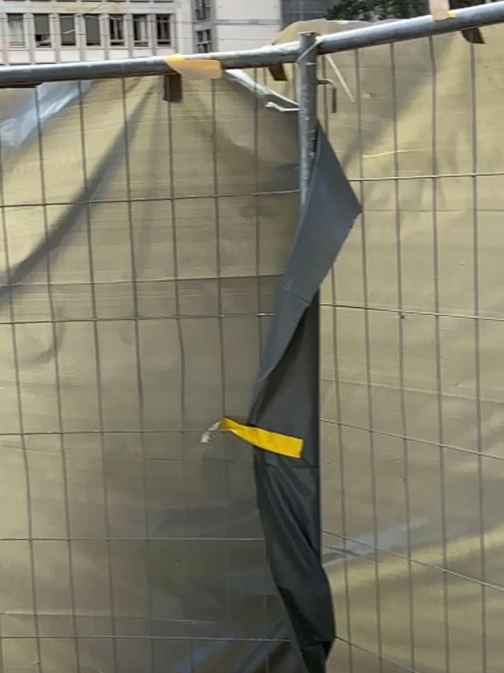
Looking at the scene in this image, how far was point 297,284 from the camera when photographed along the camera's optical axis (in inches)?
105

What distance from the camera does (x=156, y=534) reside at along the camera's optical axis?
298cm

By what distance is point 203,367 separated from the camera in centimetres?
279

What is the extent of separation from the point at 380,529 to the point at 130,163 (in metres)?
1.24

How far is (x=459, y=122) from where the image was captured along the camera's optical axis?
8.51 ft

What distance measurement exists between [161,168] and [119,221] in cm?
16

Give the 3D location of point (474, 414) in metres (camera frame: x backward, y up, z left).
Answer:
(-2.88, -0.20, -0.57)

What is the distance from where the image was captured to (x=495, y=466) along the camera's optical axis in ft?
9.37

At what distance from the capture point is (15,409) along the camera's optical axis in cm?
294

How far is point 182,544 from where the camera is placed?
2965 mm

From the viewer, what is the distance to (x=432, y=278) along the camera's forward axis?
2.90 metres

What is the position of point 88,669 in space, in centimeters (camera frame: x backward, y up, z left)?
(-308, -94, 46)

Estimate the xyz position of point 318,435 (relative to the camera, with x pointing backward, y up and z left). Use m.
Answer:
(-2.82, -0.25, -0.17)

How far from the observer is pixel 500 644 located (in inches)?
115
